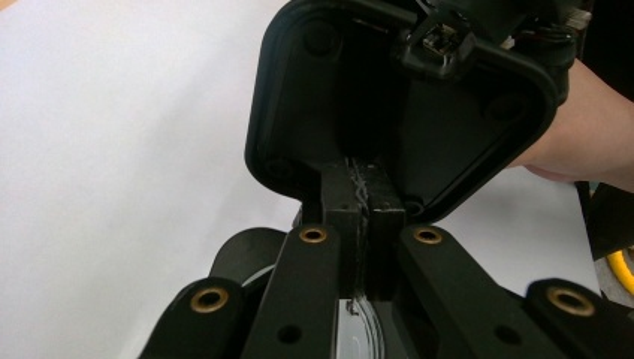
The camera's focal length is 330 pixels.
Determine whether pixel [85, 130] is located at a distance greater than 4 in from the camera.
Yes.
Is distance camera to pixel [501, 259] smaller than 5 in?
No.
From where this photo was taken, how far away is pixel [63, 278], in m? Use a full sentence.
The distance between the lens and pixel [63, 278] is 0.168 m.
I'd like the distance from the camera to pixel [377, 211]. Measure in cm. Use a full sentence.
Along the camera's viewing axis, pixel [377, 211] is 8.0 cm out.
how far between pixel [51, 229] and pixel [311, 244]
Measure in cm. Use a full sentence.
The segment joining pixel [51, 229] and pixel [311, 244] has a length of 18.1 cm.
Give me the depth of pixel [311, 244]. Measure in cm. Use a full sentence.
Pixel [311, 244] lies at roughly 7.1 cm from the camera.
